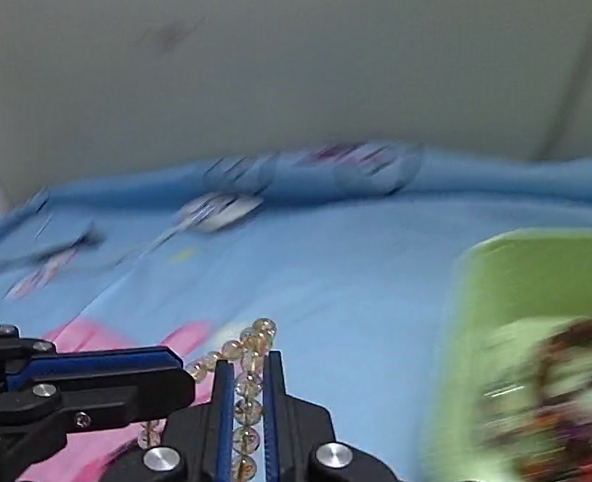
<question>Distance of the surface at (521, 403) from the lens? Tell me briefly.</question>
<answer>About 19.5 cm from the camera.</answer>
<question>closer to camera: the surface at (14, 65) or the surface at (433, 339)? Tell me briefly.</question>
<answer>Closer: the surface at (433, 339)</answer>
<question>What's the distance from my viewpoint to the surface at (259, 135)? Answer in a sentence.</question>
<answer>The depth is 47.7 cm.</answer>
